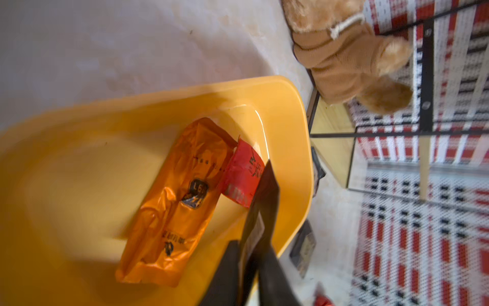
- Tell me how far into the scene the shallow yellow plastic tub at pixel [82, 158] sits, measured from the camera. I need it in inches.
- 4.6in
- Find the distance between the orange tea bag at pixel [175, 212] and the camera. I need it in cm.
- 14.6cm
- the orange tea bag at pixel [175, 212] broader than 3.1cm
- yes
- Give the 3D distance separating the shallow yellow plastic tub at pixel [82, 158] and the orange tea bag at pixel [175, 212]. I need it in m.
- 0.074m
